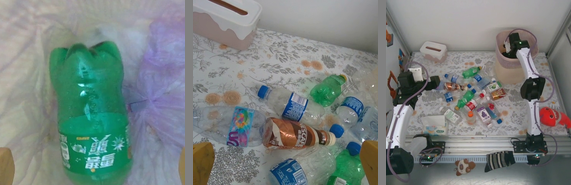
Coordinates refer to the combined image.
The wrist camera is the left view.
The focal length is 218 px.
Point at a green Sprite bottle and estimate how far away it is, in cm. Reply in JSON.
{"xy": [89, 123], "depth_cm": 15.6}
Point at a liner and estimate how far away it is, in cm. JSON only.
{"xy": [1, 29], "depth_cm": 11.3}
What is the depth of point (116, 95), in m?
0.173
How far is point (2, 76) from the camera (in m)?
0.125
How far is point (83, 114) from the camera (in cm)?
15.8
